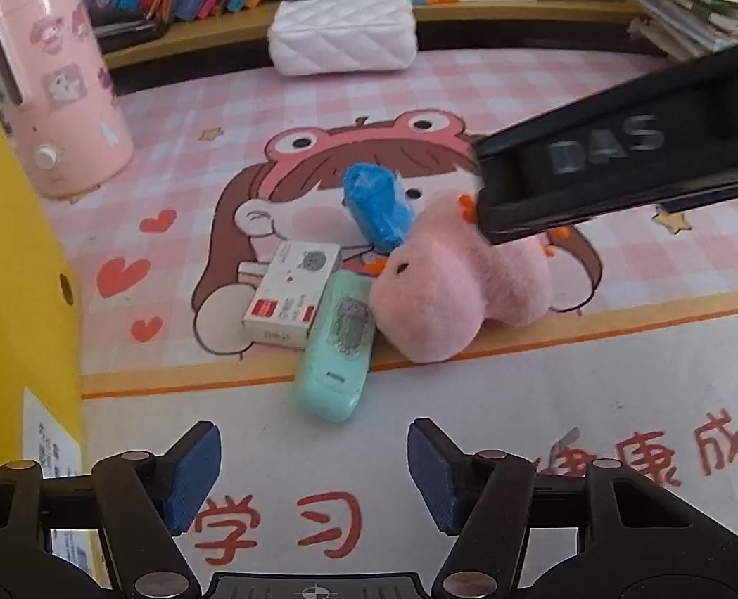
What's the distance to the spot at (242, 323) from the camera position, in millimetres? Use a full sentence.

Measured from the camera, the spot at (242, 323) is 242 mm away.

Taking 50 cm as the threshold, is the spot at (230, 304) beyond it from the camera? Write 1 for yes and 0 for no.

0

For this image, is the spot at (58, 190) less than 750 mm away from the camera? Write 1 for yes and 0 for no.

1

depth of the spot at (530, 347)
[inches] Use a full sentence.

From where the picture was taken, the spot at (530, 347) is about 8.7 in away.

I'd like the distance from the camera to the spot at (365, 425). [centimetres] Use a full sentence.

The camera is separated from the spot at (365, 425) by 20.0 cm.

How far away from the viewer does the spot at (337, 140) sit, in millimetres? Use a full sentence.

The camera is separated from the spot at (337, 140) by 355 mm.

